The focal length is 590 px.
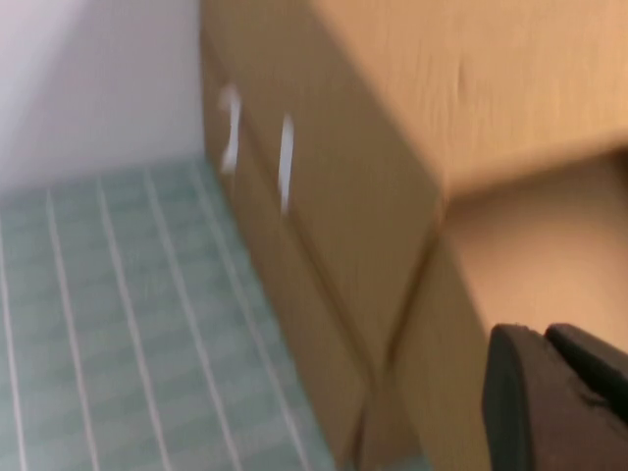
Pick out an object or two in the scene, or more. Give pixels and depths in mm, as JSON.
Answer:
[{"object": "green grid table", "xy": [117, 323], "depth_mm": 503}, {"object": "shoe box", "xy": [334, 197], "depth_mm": 328}]

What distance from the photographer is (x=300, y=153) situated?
1.186 feet

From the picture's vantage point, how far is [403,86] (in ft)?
0.867

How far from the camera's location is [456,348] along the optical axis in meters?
0.271

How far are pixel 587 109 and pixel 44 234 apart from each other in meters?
0.472

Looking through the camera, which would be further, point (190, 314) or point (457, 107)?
point (190, 314)

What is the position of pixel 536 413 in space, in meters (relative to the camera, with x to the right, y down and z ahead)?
(0.031, 0.024, 0.082)

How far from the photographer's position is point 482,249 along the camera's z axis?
0.264 m

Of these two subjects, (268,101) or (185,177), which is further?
(185,177)

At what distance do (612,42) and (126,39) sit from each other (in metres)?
0.370

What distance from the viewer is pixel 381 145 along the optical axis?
0.881ft

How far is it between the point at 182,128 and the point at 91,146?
0.086 metres

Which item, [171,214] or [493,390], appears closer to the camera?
[493,390]

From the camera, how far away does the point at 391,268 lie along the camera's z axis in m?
0.287

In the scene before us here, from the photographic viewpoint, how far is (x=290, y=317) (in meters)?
0.457

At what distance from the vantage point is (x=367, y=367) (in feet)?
1.118

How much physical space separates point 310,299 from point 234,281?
0.503ft

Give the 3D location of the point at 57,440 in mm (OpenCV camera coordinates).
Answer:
(-183, 145, 440)
